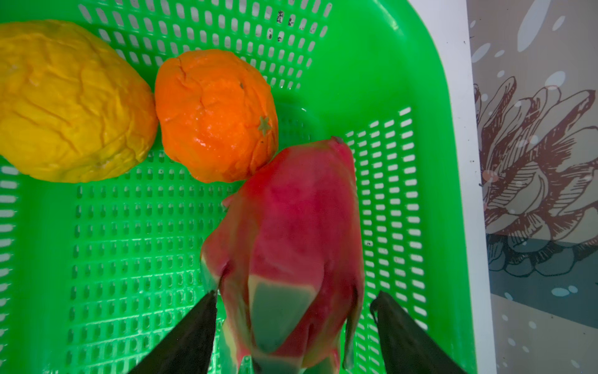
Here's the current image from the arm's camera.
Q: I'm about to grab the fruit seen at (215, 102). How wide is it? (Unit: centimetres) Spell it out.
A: six centimetres
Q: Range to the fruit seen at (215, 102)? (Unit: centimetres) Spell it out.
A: ten centimetres
